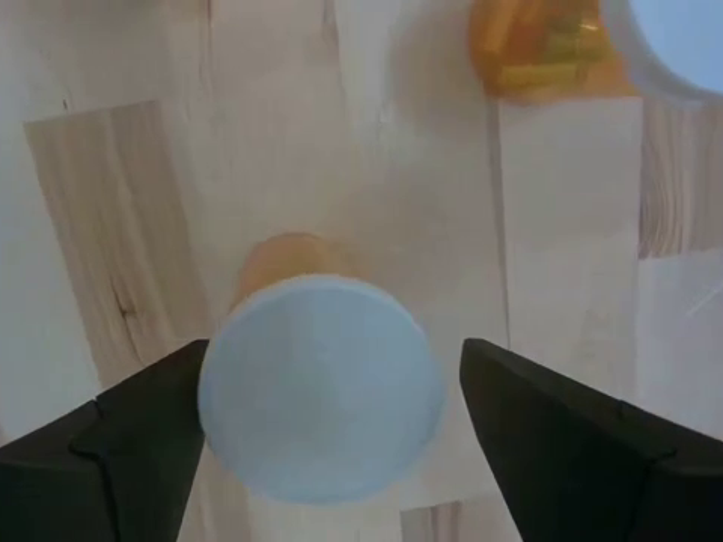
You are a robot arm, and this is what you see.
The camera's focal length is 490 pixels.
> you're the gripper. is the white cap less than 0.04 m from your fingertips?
yes
